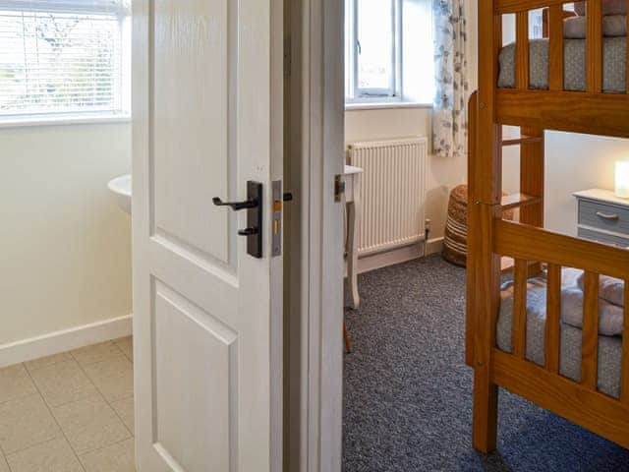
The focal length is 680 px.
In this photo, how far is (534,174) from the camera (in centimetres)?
256

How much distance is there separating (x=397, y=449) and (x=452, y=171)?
2879 millimetres

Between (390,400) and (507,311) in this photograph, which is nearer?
(507,311)

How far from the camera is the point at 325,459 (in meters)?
1.62

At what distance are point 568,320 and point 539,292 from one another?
9.5 inches

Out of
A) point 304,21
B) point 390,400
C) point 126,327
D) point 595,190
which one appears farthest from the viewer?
point 595,190

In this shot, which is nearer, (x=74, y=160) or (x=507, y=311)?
(x=507, y=311)

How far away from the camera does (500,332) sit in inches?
89.0

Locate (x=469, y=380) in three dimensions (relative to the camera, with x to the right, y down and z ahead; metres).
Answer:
(0.66, 0.62, 2.93)

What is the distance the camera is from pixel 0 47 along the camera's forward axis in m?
2.93

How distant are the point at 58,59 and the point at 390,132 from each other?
84.6 inches

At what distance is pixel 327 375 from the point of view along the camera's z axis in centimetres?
160

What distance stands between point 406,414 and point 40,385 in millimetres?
1511

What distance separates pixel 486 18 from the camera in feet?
6.89

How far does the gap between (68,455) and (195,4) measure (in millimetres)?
1587

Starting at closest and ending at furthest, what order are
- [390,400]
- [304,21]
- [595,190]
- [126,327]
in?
[304,21]
[390,400]
[126,327]
[595,190]

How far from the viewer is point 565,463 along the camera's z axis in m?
2.29

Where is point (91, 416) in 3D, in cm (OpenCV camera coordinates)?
(-85, 69, 261)

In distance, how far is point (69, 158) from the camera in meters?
3.09

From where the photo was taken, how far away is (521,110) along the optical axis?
206cm

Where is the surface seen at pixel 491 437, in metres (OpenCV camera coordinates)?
(0.61, 0.69, 2.35)

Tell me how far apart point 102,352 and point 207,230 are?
1.78 m

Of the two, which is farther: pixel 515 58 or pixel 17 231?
pixel 17 231
